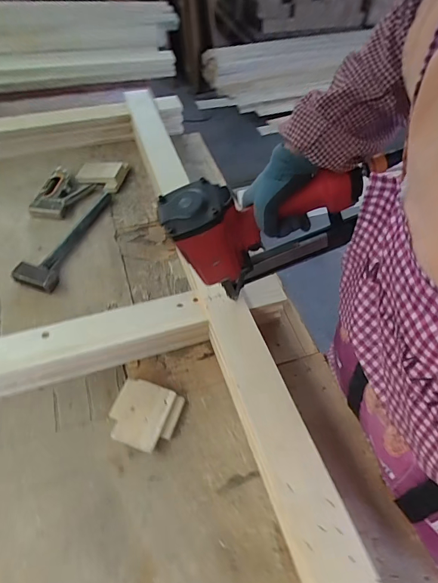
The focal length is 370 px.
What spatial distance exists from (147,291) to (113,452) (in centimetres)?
31.5

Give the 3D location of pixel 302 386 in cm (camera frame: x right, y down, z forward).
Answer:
(14.7, 16.7, 65.7)

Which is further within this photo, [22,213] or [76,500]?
[22,213]

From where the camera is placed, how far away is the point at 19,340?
60.2 cm

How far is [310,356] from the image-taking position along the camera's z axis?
0.697 m

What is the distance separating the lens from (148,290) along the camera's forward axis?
77.0cm

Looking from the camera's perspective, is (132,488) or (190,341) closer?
(132,488)

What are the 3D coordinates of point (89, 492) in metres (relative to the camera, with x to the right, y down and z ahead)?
(-0.188, 0.293, 0.546)

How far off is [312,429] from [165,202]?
0.429 metres

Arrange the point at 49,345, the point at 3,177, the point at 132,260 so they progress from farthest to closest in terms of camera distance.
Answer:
the point at 3,177 > the point at 132,260 > the point at 49,345

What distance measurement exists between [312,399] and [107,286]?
0.454 m

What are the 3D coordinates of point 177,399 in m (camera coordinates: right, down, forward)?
(-0.068, 0.177, 0.616)

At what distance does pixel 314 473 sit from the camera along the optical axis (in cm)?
48.8

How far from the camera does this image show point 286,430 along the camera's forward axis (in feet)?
1.727

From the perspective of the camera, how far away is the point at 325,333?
1612mm

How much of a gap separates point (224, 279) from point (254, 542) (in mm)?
370

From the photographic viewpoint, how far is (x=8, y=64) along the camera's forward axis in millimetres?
1326

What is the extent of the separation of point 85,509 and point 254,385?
0.297 metres

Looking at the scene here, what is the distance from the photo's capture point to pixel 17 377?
59.3 centimetres

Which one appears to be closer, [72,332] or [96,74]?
[72,332]

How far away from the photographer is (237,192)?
1808 mm

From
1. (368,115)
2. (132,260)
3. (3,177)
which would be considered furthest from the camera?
(3,177)

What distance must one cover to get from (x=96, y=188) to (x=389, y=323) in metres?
0.833
